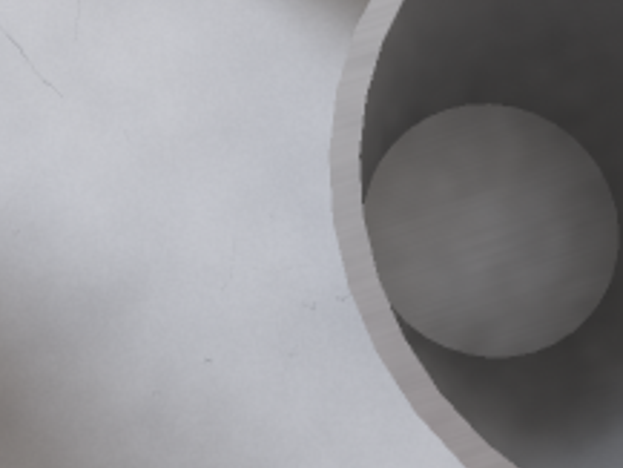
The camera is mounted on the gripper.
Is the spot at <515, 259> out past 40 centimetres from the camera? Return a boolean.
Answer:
false
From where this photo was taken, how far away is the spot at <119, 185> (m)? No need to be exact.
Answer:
0.19 metres
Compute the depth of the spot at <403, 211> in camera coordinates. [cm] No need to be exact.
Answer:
19 centimetres
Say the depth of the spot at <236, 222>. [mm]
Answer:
190 millimetres
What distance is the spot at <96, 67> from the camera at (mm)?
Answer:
189 millimetres
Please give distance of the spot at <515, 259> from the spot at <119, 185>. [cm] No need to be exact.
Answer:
8 centimetres
